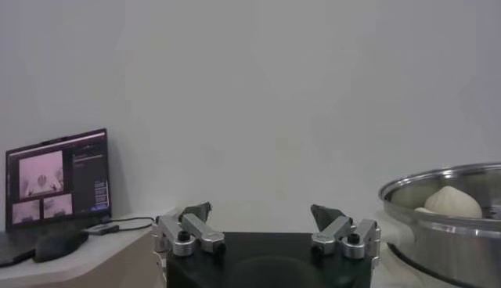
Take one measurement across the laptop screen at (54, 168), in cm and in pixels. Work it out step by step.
Physical span: about 24.9 cm
Edges: (50, 140), (63, 221)
Span in pixels = sqrt((63 - 50)^2 + (221 - 140)^2) = 82 px
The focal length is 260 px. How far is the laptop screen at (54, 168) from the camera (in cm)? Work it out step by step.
Depth = focal length * physical span / span in pixels = 260 * 24.9 / 82 = 79.0 cm
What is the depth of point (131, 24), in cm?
76.3
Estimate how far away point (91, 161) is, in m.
0.741
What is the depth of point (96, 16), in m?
0.788
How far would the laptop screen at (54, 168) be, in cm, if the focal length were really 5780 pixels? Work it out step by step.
Depth = focal length * physical span / span in pixels = 5780 * 24.9 / 82 = 1755.1 cm
